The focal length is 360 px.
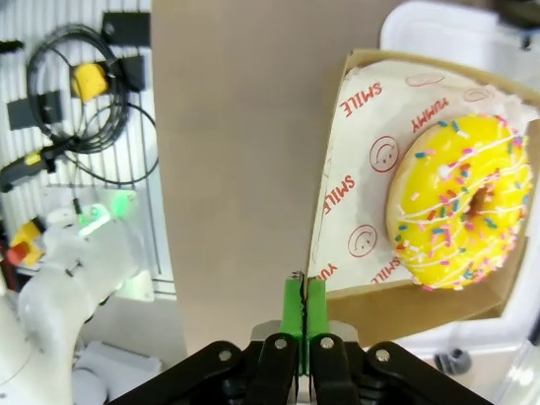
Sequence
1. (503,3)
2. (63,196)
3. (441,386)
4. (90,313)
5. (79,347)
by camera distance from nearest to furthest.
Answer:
(441,386) < (503,3) < (90,313) < (63,196) < (79,347)

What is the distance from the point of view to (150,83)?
0.528 meters

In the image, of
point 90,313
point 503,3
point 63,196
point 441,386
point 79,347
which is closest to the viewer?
point 441,386

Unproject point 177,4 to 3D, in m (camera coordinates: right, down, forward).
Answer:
(-0.106, -0.223, 0.351)

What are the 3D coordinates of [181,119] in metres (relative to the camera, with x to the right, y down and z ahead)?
(-0.103, -0.097, 0.401)

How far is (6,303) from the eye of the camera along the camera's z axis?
32.0cm

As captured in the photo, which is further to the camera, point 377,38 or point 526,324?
point 526,324

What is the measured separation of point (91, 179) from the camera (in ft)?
1.990

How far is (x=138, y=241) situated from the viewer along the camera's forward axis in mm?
640

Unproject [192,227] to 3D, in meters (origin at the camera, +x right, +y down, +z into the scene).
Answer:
(-0.100, 0.032, 0.451)

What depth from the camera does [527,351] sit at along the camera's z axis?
9.71 inches

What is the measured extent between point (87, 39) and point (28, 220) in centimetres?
42.1

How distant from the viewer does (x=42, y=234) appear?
2.122 ft

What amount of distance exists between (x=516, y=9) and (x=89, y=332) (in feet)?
7.423

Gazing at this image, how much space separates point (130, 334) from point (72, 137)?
150.7cm

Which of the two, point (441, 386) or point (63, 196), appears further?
point (63, 196)

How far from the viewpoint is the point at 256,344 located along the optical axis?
0.107 meters

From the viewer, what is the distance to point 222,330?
51.0 centimetres

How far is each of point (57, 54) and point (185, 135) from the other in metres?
0.364

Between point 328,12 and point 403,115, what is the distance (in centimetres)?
25.0

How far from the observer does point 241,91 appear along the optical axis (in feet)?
1.248

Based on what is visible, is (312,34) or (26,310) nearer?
(312,34)

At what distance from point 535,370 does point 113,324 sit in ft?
6.323
